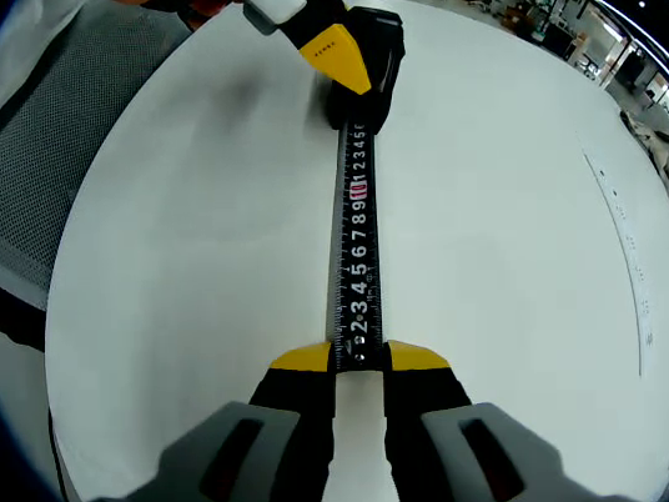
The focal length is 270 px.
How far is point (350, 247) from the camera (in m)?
0.142
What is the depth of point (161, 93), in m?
0.202
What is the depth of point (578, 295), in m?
0.158
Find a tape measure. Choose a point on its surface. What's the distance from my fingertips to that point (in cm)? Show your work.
Where the fingertips would meet: at (369, 339), depth ≈ 12.5 cm
Tape measure: at (358, 291), depth ≈ 12.6 cm
Ahead = object depth - fingertip depth = 12.6 - 12.5 = 0.1 cm
Right of the fingertips ≈ -0.5 cm
Down from the fingertips ≈ -2.6 cm
Straight-line distance = sqrt(ahead^2 + right^2 + down^2) = sqrt(0.1^2 + (-0.5)^2 + (-2.6)^2) = 2.6 cm
